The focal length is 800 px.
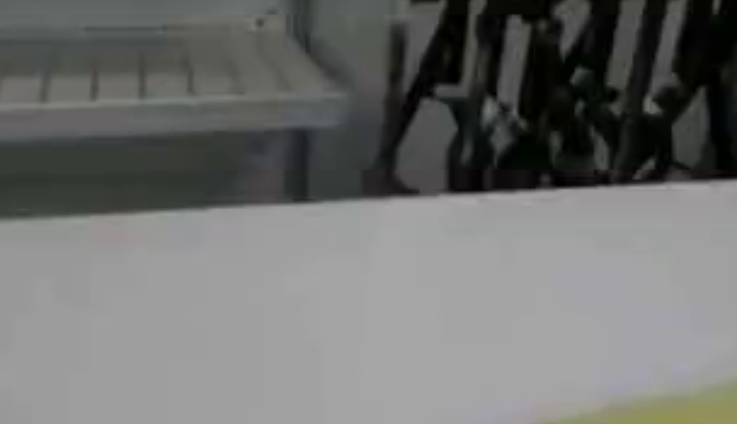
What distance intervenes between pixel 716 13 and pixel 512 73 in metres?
0.520

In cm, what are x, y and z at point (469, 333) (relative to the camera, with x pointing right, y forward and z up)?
(4.8, 38.9, -5.9)

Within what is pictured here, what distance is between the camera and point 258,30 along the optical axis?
1259 millimetres

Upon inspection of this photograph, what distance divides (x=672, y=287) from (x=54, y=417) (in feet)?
1.071

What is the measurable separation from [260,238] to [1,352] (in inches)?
6.65

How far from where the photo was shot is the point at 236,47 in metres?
1.165

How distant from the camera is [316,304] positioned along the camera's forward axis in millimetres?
405

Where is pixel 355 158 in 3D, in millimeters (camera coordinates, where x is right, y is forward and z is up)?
(-19, 991, 63)

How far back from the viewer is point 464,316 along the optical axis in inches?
15.87

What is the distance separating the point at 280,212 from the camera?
507 millimetres

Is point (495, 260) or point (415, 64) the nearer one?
point (495, 260)

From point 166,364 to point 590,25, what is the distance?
3.273 ft

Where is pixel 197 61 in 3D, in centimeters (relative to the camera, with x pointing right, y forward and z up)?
(-23.4, 109.1, 20.3)

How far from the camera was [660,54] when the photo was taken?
1.397 meters

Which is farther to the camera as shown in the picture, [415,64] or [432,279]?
[415,64]

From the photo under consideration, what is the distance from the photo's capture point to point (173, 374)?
33.9 cm

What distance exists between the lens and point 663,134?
1.304 meters

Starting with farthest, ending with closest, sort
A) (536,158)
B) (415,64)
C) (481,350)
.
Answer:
(415,64)
(536,158)
(481,350)

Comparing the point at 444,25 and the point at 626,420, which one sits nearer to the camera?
the point at 626,420

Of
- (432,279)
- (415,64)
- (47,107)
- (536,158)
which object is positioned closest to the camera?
(432,279)

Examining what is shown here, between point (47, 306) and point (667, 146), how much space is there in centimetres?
111.9

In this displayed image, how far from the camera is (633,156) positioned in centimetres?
126.4

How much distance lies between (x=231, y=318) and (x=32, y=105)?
602 mm
